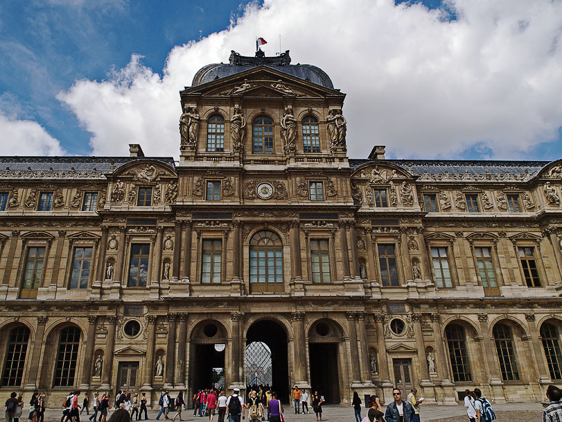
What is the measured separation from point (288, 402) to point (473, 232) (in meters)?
19.9

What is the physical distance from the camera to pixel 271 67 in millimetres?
36995

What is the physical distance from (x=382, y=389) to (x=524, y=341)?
12159mm

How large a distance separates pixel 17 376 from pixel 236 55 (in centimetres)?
3201

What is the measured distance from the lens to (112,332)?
2996cm

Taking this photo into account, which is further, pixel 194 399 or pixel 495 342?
pixel 495 342

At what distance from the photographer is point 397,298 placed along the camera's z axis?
32.1 meters

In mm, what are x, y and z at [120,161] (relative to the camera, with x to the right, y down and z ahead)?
(-14077, -4346, 37850)

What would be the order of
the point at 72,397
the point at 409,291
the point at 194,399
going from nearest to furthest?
the point at 72,397 < the point at 194,399 < the point at 409,291

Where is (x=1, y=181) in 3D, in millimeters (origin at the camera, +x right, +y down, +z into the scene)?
(-22134, -2341, 34224)

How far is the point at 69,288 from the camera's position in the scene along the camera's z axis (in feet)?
105

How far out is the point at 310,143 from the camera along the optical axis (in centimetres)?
3542

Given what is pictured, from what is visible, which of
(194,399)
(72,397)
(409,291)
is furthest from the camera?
(409,291)

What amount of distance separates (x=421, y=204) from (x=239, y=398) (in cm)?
2459

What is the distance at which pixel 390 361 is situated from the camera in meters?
30.5

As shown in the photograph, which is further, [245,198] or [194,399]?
[245,198]

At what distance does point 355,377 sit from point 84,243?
22.1 meters

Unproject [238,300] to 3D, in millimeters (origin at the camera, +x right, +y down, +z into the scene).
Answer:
(-2926, 6106, 29474)

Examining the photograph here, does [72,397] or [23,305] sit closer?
[72,397]

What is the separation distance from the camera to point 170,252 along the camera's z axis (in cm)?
3231

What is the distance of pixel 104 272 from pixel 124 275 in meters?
1.44

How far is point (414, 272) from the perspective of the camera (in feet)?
109

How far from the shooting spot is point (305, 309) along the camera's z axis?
2957 cm
